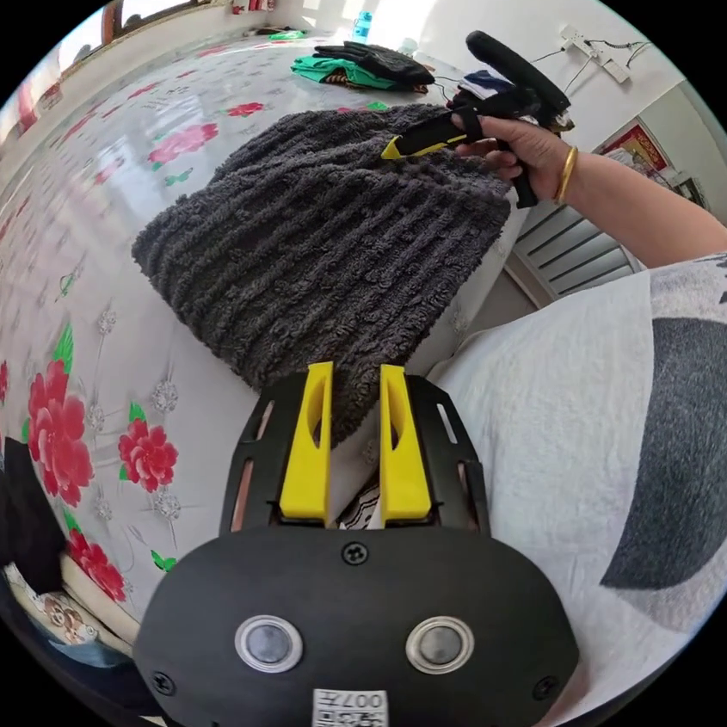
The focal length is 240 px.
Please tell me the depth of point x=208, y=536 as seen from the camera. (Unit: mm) 204 millimeters
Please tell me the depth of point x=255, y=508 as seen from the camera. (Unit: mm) 58 millimeters
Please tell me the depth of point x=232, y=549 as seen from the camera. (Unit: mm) 43 millimeters
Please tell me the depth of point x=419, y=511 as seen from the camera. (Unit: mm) 61 millimeters
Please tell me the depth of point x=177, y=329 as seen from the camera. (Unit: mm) 229 millimeters
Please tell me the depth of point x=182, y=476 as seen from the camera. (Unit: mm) 211 millimeters
